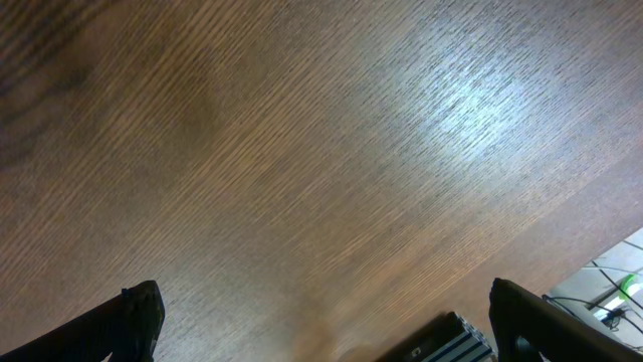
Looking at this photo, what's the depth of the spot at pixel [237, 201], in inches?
8.0 inches
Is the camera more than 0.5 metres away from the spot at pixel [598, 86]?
No
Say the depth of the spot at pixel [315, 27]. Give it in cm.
16.2 centimetres
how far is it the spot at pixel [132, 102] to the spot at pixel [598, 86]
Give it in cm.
27.7 centimetres
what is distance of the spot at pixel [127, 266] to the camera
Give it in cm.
21.5 centimetres
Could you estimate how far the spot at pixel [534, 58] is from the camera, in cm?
18.9 centimetres
